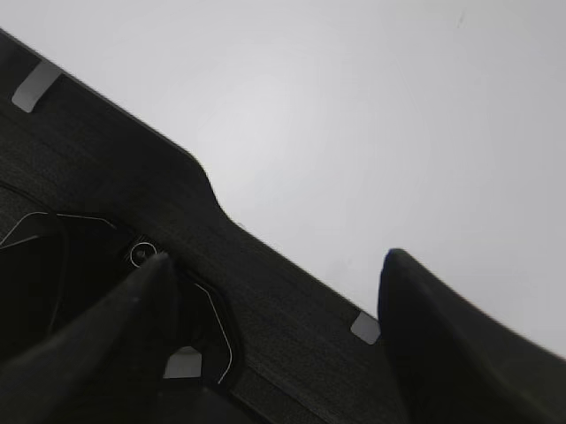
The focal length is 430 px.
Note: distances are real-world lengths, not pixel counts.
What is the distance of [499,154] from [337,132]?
0.12m

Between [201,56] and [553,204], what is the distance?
0.27m

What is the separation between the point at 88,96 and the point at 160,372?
3.407 feet

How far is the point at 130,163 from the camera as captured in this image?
97.9 centimetres

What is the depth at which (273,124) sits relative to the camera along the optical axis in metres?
0.31

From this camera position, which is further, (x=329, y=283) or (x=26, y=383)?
(x=329, y=283)

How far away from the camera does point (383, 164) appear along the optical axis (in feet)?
1.01

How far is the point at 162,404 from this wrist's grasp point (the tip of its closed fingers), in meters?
0.17

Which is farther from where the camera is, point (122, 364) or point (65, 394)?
point (122, 364)

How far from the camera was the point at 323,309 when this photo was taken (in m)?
0.91

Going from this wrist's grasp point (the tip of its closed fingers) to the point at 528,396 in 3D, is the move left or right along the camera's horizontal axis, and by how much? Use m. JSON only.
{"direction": "right", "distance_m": 0.034}

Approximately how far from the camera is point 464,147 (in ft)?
1.02

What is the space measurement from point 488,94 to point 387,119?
0.08 meters

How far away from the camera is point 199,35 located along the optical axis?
32.7 centimetres

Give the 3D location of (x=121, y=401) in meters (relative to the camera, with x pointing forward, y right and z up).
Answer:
(0.082, -0.031, -0.039)

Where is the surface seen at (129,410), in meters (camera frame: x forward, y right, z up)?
(0.087, -0.031, -0.042)

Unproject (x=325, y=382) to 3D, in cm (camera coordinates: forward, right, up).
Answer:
(88.4, 8.1, -37.8)

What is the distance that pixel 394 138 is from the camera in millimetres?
312

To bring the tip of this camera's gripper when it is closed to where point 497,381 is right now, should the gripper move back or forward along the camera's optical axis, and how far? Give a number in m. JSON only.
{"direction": "back", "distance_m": 0.057}

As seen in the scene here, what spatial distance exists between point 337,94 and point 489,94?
112mm

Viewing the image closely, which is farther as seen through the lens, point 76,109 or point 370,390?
point 76,109

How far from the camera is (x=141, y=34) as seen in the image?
327 mm

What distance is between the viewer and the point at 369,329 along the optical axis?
89.6 cm

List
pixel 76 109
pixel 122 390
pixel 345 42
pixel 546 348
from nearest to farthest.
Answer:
pixel 122 390 < pixel 546 348 < pixel 345 42 < pixel 76 109

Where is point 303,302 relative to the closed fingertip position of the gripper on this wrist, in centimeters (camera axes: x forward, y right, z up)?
(79.5, 4.1, -20.0)

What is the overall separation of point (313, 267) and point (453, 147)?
13.2 centimetres

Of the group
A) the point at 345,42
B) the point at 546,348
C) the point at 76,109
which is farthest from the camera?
the point at 76,109
